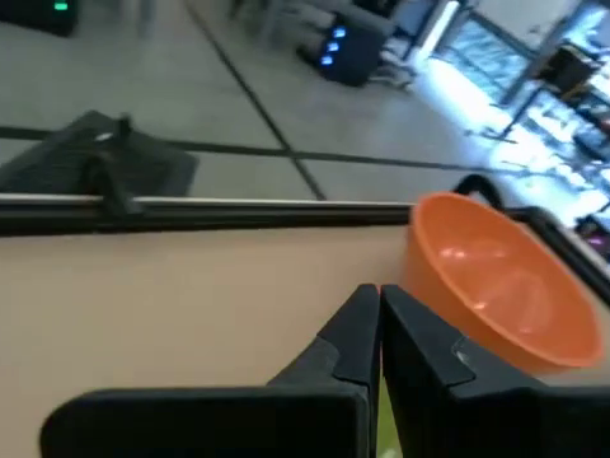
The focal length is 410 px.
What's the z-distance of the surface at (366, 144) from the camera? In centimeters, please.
180.8 cm

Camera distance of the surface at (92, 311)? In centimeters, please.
29.4 cm

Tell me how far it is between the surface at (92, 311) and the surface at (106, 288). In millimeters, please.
21 mm

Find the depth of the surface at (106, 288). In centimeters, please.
31.0 cm

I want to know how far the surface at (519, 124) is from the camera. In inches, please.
91.3 in

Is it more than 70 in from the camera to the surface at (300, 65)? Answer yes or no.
Yes

